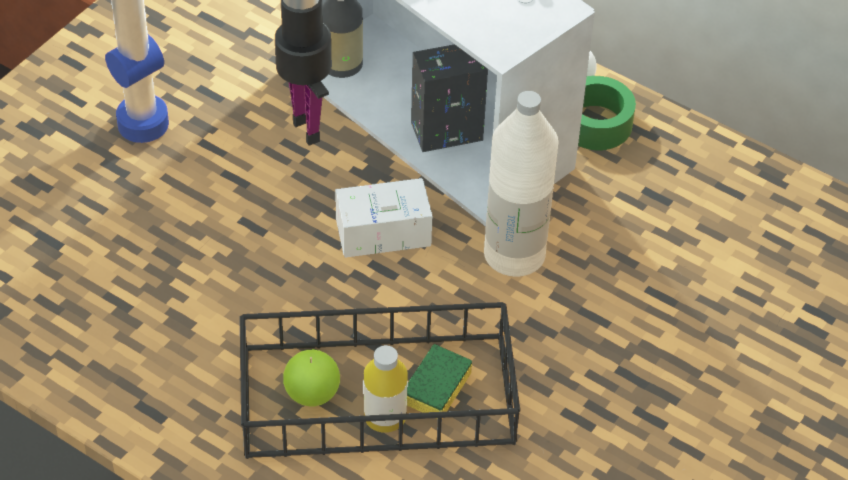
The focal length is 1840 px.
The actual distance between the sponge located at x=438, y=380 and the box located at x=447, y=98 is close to 0.45 m.
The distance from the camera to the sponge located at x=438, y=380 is 2.44 m.
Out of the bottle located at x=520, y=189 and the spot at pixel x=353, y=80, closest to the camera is the bottle located at x=520, y=189.
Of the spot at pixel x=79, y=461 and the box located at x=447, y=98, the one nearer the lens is the box located at x=447, y=98.
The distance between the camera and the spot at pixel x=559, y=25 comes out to 2.47 m.
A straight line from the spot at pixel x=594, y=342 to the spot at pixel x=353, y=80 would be 0.60 m long.
